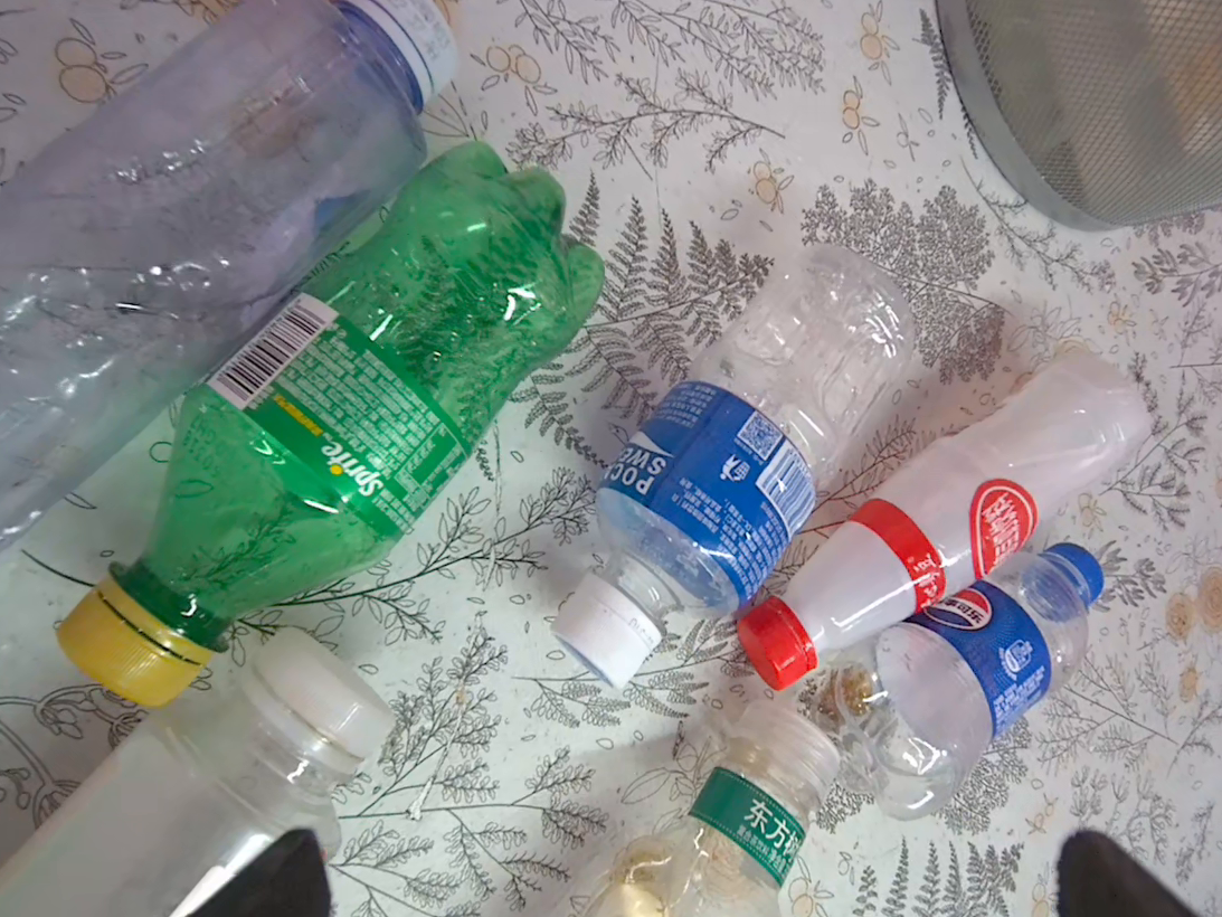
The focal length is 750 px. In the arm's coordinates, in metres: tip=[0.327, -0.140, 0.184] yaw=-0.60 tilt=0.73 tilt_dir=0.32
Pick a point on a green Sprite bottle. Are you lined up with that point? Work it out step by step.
Green Sprite bottle: pixel (353, 402)
Going straight down, the gripper lands at: (436, 657)
Gap right in the picture ≈ -0.033 m
Gap up in the picture ≈ 0.070 m
Picture right, in the arm's axes = (cos(yaw), sin(yaw)) = (cos(-0.60), sin(-0.60)) = (0.825, -0.565)
Picture up, in the arm's axes = (-sin(yaw), cos(yaw)) = (0.565, 0.825)
Move = gap right × picture right + gap up × picture up = -0.033 × (0.825, -0.565) + 0.070 × (0.565, 0.825) = (0.012, 0.076) m
Goal = tip + move = (0.327, -0.140) + (0.012, 0.076) = (0.339, -0.064) m
Distance to move = √(0.012² + 0.076²) = 0.077 m
Lined up (within 0.02 m)? 0.077 ≥ 0.02, so no
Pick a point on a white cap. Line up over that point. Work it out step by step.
White cap: pixel (607, 630)
Going straight down, the gripper lands at: (436, 657)
Gap right in the picture ≈ 0.041 m
Gap up in the picture ≈ 0.010 m
Picture right, in the arm's axes = (cos(yaw), sin(yaw)) = (cos(-0.60), sin(-0.60)) = (0.825, -0.565)
Picture up, in the arm's axes = (-sin(yaw), cos(yaw)) = (0.565, 0.825)
Move = gap right × picture right + gap up × picture up = 0.041 × (0.825, -0.565) + 0.010 × (0.565, 0.825) = (0.039, -0.015) m
Goal = tip + move = (0.327, -0.140) + (0.039, -0.015) = (0.366, -0.155) m
Distance to move = √(0.039² + (-0.015)²) = 0.042 m
Lined up already (within 0.02 m)? 0.042 ≥ 0.02, so no
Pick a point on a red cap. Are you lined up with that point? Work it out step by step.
Red cap: pixel (778, 644)
Going straight down, the gripper lands at: (436, 657)
Gap right in the picture ≈ 0.120 m
Gap up in the picture ≈ -0.003 m
Picture right, in the arm's axes = (cos(yaw), sin(yaw)) = (cos(-0.60), sin(-0.60)) = (0.825, -0.565)
Picture up, in the arm's axes = (-sin(yaw), cos(yaw)) = (0.565, 0.825)
Move = gap right × picture right + gap up × picture up = 0.120 × (0.825, -0.565) + (-0.003) × (0.565, 0.825) = (0.097, -0.070) m
Goal = tip + move = (0.327, -0.140) + (0.097, -0.070) = (0.424, -0.210) m
Distance to move = √(0.097² + (-0.070)²) = 0.120 m
Lined up (within 0.02 m)? 0.120 ≥ 0.02, so no
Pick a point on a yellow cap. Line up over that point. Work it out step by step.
Yellow cap: pixel (122, 644)
Going straight down, the gripper lands at: (436, 657)
Gap right in the picture ≈ -0.078 m
Gap up in the picture ≈ 0.017 m
Picture right, in the arm's axes = (cos(yaw), sin(yaw)) = (cos(-0.60), sin(-0.60)) = (0.825, -0.565)
Picture up, in the arm's axes = (-sin(yaw), cos(yaw)) = (0.565, 0.825)
Move = gap right × picture right + gap up × picture up = -0.078 × (0.825, -0.565) + 0.017 × (0.565, 0.825) = (-0.055, 0.058) m
Goal = tip + move = (0.327, -0.140) + (-0.055, 0.058) = (0.272, -0.082) m
Distance to move = √((-0.055)² + 0.058²) = 0.080 m
Lined up already (within 0.02 m)? 0.080 ≥ 0.02, so no
